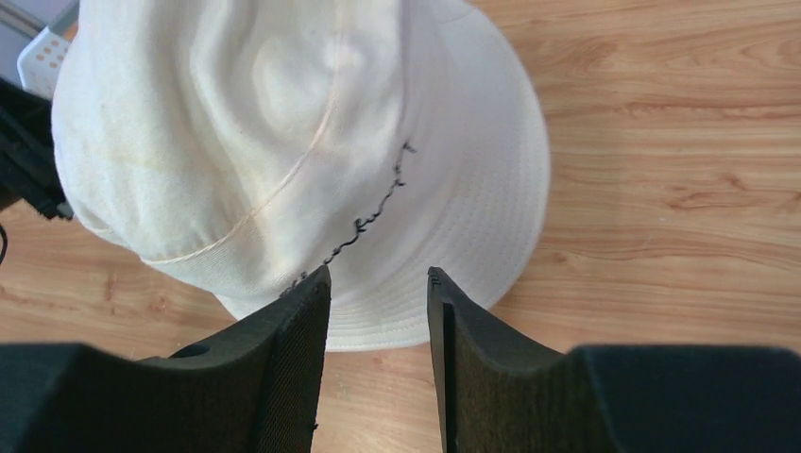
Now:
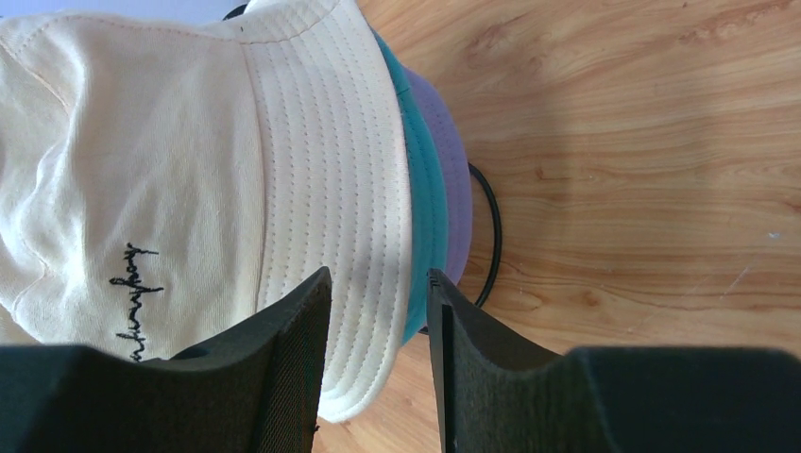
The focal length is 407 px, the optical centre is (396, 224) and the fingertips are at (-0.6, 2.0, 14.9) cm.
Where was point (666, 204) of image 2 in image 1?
[607, 200]
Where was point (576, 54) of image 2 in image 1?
[546, 100]
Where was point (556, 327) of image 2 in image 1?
[534, 279]
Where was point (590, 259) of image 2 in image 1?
[559, 232]
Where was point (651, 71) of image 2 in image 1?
[597, 123]
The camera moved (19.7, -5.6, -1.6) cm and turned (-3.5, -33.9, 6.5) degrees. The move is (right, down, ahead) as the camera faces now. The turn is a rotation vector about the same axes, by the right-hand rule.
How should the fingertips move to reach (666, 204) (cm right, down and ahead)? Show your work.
In image 1: (607, 200)
Lens distortion: small
With the camera's turn undone = (607, 200) rotated by (3.5, 33.9, -6.5) degrees = (1133, 76)
Disparity in x = 1133 − 666 = 467 px
Pixels from centre = 1133 − 396 = 737 px
Depth = (focal length × move right − pixels from centre × move ahead) / disparity = (407 × 19.7 − 737 × (-1.6)) / 467 = (8017.9 − (-1179.2)) / 467 = 9197.1 / 467 = 19.7 cm
Right of the camera = (x − centre x) × depth / focal length = (666 − 396) × 19.7 / 407 = 13.1 cm
Down from the camera = (y − centre y) × depth / focal length = (204 − 224) × 19.7 / 407 = -1.0 cm
Offset = (right, down, depth) − fingertips = (13.1, -1.0, 19.7) − (-0.6, 2.0, 14.9) = (13.7, -3.0, 4.8) cm
Would the fingertips close on that exact spot? no
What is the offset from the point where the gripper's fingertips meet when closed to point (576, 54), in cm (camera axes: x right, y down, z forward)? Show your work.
In image 1: (546, 100)
Lens distortion: small
With the camera's turn undone = (546, 100) rotated by (3.5, 33.9, -6.5) degrees = (938, -57)
Disparity in x = 938 − 576 = 362 px
Pixels from centre = 938 − 396 = 542 px
Depth = (focal length × move right − pixels from centre × move ahead) / disparity = (407 × 19.7 − 542 × (-1.6)) / 362 = (8017.9 − (-867.2)) / 362 = 8885.1 / 362 = 24.5 cm
Right of the camera ≈ 11.0 cm
Down from the camera ≈ -10.4 cm
Offset = (right, down, depth) − fingertips = (11.0, -10.4, 24.5) − (-0.6, 2.0, 14.9) = (11.6, -12.4, 9.6) cm
Would the fingertips close on that exact spot? no
